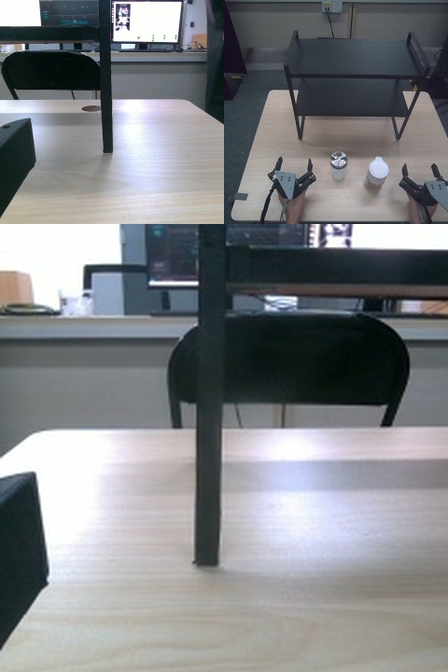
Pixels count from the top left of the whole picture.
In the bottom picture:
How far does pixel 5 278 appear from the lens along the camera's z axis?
3.470 meters

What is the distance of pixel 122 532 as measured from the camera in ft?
1.100

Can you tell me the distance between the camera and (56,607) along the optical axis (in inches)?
9.79

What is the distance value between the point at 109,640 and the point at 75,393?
1.364 meters

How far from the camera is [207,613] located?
246mm

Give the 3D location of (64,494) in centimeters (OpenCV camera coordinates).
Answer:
(-14.0, 4.0, 40.6)

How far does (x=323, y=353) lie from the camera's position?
30.54 inches

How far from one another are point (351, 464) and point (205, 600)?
27.6 centimetres

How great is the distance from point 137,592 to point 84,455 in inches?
11.18

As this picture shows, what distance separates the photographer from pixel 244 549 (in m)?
0.313

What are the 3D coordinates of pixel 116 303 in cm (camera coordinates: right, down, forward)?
(-52.1, -69.7, 225.4)

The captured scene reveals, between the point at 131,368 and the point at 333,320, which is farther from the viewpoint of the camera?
the point at 131,368

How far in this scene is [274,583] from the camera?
0.273 meters

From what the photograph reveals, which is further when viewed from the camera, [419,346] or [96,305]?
[96,305]

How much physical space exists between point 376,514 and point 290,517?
0.068 meters

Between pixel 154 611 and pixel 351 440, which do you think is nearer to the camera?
pixel 154 611

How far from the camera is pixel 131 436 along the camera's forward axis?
0.590 meters
